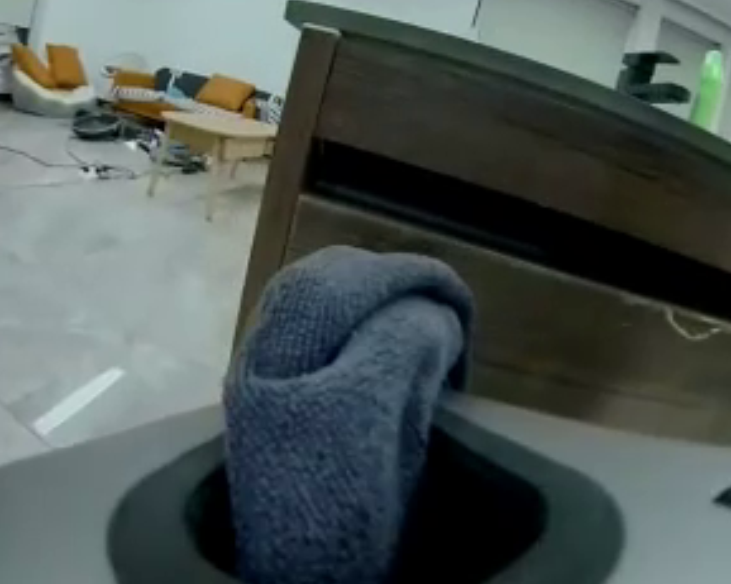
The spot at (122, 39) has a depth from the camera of 3.11 m.
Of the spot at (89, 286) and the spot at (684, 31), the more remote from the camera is the spot at (684, 31).
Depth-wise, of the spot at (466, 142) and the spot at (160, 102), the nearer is the spot at (466, 142).
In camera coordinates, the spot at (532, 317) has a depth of 0.19 m.
